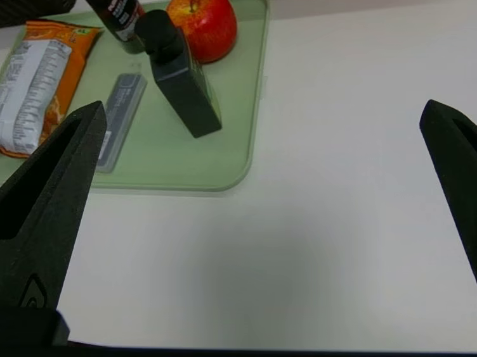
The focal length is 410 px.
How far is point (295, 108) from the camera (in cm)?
42.0
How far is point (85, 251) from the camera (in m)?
0.407
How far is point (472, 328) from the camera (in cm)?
28.7
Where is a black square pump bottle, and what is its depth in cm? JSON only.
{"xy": [179, 77], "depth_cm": 35.1}
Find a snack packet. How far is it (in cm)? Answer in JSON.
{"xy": [35, 90], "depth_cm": 47.2}
